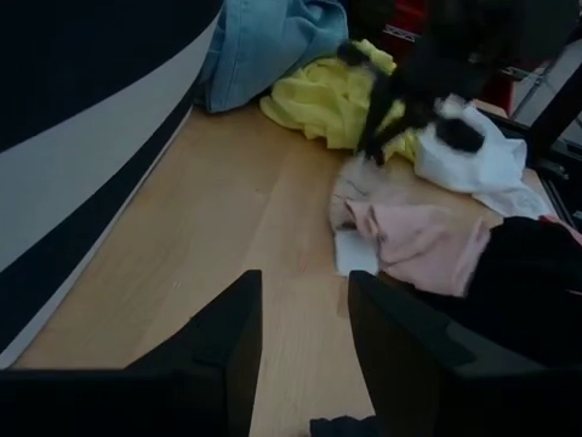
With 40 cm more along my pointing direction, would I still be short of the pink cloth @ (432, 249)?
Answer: Nope
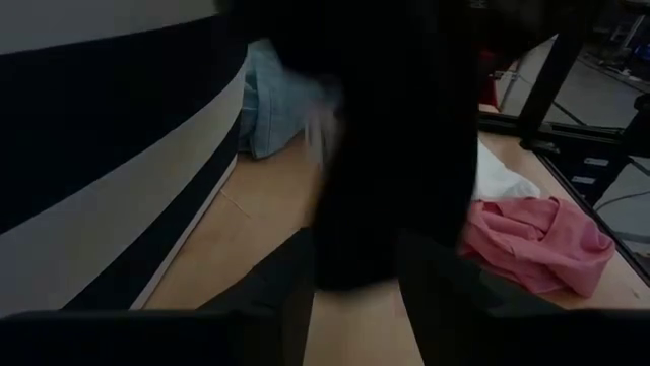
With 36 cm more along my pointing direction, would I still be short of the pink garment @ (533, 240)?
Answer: Nope
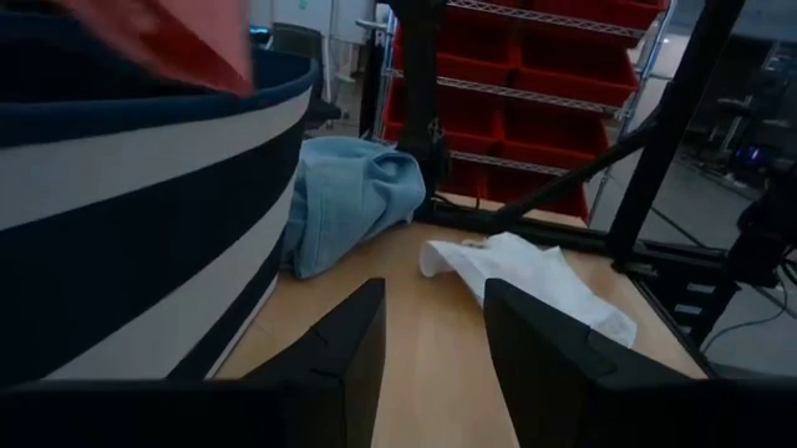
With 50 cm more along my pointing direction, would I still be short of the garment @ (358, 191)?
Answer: Nope
